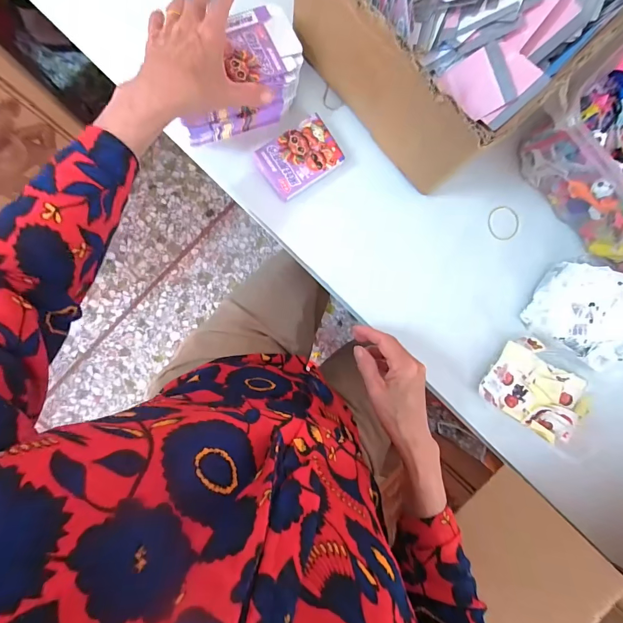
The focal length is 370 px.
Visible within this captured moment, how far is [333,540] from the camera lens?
0.270 m

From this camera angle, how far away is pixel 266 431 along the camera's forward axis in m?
0.307

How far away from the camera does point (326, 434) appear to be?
14.71 inches

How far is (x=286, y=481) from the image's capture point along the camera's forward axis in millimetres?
291

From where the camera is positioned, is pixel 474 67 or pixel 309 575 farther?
pixel 474 67

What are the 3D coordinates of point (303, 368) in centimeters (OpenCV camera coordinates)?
(-1.3, 8.6, 55.1)

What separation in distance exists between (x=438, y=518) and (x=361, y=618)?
16.9cm

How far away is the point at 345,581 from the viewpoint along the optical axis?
246mm

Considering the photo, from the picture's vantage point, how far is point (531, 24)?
36.2cm

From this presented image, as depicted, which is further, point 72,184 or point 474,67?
point 474,67

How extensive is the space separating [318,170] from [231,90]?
0.131m

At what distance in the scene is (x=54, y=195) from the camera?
0.280 metres

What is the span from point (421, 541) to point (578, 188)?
441mm

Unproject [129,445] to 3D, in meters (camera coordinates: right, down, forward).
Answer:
(-0.108, 0.079, 0.216)

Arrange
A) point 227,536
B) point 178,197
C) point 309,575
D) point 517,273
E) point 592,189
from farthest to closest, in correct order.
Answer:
point 178,197, point 517,273, point 592,189, point 309,575, point 227,536

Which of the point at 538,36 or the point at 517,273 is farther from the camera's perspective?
the point at 517,273

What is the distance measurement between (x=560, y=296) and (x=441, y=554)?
33.7 centimetres

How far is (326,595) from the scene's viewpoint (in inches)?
9.10

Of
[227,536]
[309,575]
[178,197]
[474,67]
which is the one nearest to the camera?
[227,536]

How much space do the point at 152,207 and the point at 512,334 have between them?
0.978 m

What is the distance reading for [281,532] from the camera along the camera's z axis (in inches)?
9.73

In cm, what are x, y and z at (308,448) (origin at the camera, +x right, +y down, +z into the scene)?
(-0.3, 13.0, 34.7)

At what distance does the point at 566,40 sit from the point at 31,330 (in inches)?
21.92
